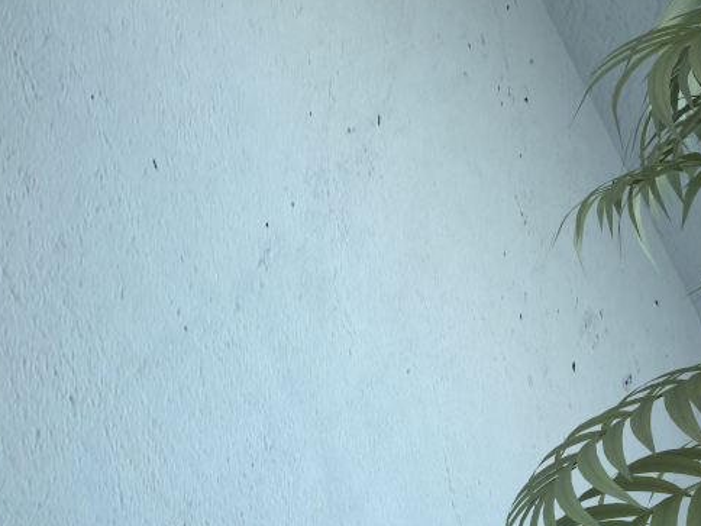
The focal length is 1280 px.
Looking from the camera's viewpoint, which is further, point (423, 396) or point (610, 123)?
point (610, 123)

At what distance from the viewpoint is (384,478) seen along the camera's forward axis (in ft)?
6.51

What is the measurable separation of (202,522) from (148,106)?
0.57 meters

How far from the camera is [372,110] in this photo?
2.03 metres

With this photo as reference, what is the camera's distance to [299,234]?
6.22ft

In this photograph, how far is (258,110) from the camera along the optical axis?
1.86m

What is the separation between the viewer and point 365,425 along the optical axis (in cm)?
196

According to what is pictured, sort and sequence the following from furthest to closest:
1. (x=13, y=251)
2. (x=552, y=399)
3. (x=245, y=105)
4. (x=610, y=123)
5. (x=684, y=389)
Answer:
(x=610, y=123)
(x=552, y=399)
(x=245, y=105)
(x=13, y=251)
(x=684, y=389)

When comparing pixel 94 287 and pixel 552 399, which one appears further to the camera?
pixel 552 399

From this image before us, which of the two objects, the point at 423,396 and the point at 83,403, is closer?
the point at 83,403

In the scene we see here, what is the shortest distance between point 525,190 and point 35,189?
1011 millimetres

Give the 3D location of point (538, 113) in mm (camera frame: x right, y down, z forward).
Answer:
(331, -265, 2353)

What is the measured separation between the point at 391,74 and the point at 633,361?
2.65ft

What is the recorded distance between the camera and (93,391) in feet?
5.27

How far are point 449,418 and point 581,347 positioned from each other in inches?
15.6

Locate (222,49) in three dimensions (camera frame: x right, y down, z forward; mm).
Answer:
(-181, -301, 1816)

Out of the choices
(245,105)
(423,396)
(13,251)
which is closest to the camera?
(13,251)

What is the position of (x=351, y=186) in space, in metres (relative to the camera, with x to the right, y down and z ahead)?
(0.00, -0.12, 1.98)

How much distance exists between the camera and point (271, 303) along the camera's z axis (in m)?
1.84

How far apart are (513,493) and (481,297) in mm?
338

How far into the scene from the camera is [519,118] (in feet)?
7.58

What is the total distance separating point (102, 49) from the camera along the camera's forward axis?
5.46 ft

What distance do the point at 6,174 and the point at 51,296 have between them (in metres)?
0.16
